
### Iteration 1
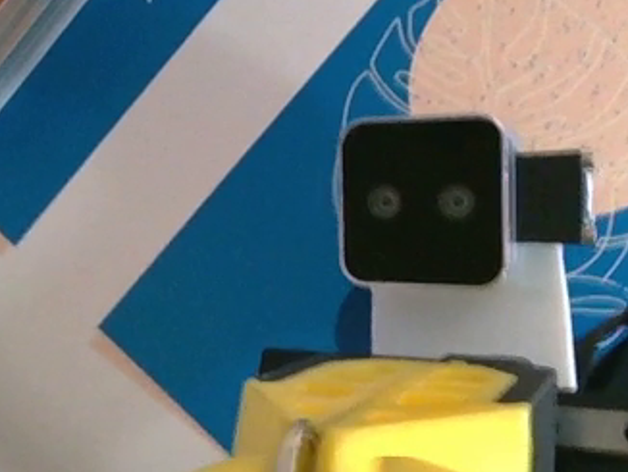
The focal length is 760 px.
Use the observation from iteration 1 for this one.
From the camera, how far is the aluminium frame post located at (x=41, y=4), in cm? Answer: 67.8 centimetres.
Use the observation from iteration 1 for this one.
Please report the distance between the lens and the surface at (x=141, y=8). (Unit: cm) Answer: 69.0 centimetres.

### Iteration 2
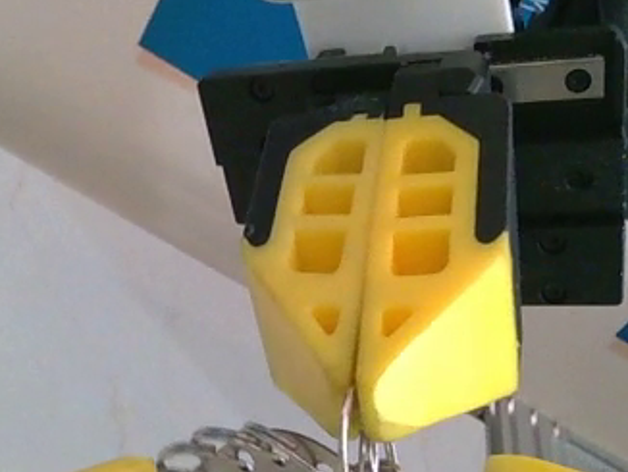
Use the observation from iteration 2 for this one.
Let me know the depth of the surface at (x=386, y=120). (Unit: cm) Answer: 16.2 centimetres.
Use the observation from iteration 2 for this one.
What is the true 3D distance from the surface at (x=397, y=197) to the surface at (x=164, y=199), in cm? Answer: 64.1 centimetres.
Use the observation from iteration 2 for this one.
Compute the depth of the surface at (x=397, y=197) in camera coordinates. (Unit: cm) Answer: 14.5 centimetres.
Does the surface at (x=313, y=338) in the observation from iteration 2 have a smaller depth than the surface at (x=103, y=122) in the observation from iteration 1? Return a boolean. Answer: True
